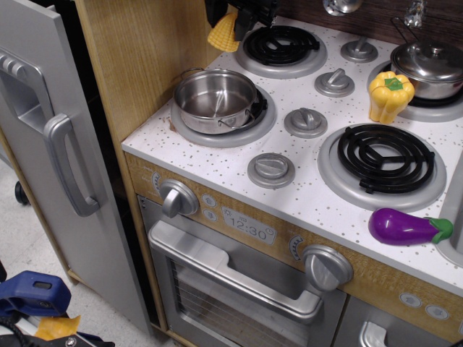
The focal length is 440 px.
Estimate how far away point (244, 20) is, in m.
0.462
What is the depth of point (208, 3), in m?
0.475
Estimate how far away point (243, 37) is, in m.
0.488
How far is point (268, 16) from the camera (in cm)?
45.6
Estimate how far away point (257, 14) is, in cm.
45.7
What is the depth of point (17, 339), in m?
0.274
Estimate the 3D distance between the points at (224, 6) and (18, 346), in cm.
39.5
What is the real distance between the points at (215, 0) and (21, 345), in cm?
36.9
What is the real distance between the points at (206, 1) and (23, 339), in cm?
36.7
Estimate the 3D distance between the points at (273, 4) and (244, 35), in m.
0.055
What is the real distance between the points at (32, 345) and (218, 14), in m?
0.381
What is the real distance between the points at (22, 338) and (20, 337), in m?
0.002
